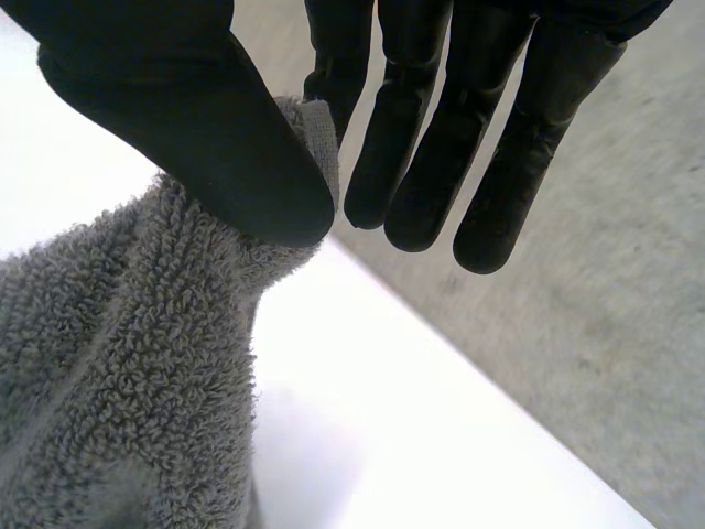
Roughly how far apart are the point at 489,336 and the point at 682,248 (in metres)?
0.260

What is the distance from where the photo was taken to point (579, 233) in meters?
0.565

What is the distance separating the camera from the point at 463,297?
0.645 m

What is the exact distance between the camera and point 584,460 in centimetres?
59.2

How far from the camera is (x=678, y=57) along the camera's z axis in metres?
0.499

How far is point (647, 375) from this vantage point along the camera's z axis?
54.8 centimetres

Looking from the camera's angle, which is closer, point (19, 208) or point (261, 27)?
point (19, 208)

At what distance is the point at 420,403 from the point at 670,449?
13.26 inches

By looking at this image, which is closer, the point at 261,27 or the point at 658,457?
the point at 658,457

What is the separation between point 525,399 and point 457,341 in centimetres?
12.4

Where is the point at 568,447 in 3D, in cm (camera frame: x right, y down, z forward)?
(30.7, 26.1, 59.9)

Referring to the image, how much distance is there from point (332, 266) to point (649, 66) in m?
0.469

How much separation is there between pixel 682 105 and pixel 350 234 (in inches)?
18.27

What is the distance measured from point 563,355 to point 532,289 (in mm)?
99

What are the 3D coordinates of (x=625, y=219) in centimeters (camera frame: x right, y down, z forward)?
(34.7, -5.2, 54.0)

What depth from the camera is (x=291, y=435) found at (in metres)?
0.390

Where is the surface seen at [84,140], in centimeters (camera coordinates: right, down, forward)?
(-32.6, -14.8, 53.0)

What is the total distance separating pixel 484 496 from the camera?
0.437 metres

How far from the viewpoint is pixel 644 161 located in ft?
1.719

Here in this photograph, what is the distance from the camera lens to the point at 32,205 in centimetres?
44.7

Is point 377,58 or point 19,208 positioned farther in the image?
point 377,58
